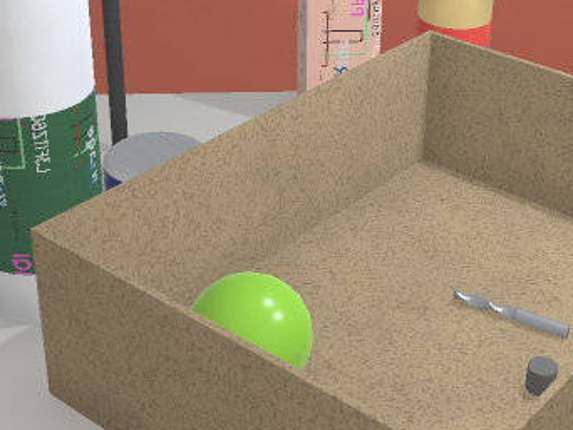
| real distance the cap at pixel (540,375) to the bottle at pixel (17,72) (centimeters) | 36.7 |
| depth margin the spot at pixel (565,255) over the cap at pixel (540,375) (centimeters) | 14.3 |
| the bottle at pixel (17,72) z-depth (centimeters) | 68.6 |
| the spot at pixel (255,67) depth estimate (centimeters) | 133.9 |
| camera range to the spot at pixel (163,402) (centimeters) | 64.0 |
